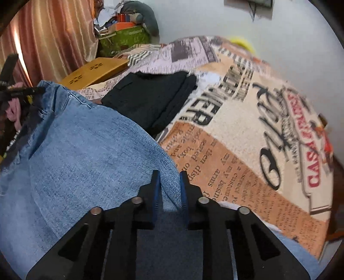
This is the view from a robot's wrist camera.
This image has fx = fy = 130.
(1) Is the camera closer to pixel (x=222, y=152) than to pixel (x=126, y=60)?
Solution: Yes
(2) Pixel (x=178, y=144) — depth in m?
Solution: 0.150
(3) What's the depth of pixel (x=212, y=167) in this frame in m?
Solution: 0.135
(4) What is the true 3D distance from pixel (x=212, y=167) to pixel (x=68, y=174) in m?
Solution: 0.175
